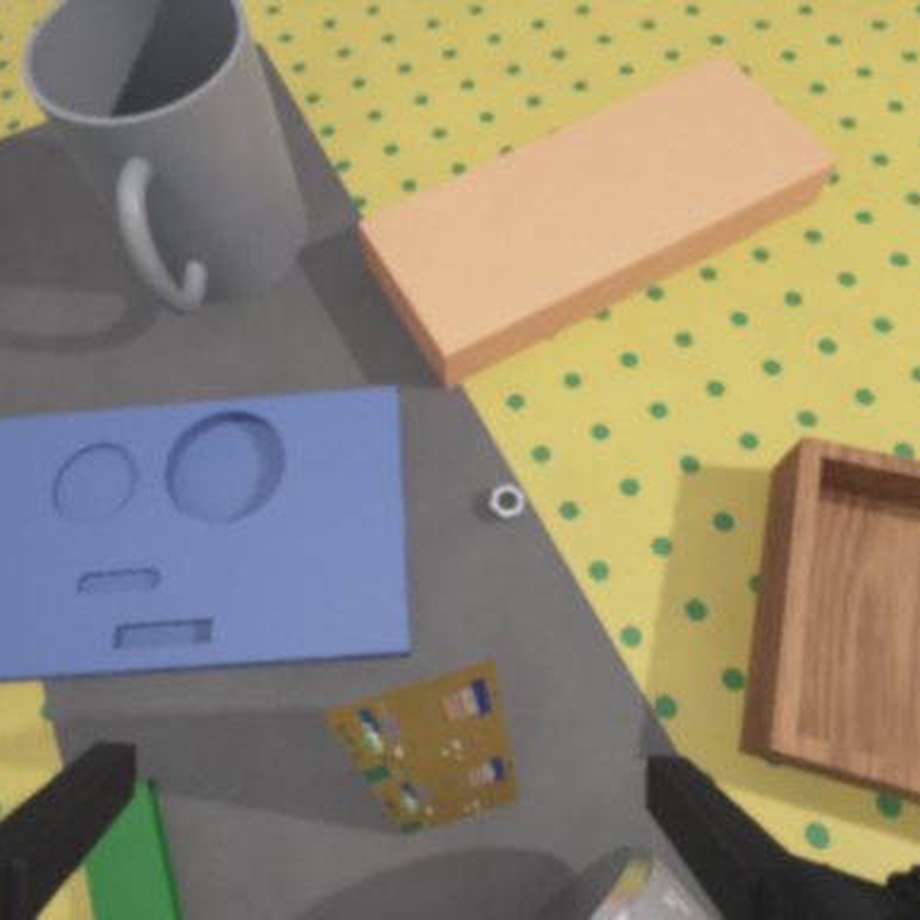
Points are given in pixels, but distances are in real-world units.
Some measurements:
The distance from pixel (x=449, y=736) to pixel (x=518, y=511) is 4.6 in.
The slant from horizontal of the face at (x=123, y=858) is 0°.
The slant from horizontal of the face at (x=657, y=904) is 47°.
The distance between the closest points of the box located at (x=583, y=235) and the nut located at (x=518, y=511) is 2.2 in.
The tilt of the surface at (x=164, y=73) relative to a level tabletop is 90°.
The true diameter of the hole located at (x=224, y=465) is 2.1 in.
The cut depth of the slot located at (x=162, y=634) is 0.3 in.
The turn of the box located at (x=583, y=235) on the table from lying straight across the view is 29°.
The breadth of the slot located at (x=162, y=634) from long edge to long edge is 0.4 in.
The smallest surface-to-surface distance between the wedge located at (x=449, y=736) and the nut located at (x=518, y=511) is 2.9 in.
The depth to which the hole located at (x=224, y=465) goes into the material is 0.4 in.
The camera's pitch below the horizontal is 66°.
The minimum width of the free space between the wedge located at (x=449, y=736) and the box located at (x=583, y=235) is 5.4 in.
